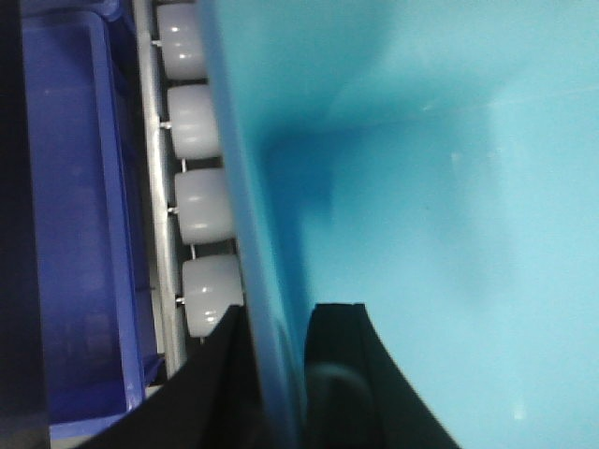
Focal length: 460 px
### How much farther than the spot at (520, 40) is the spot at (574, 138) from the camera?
about 0.031 meters

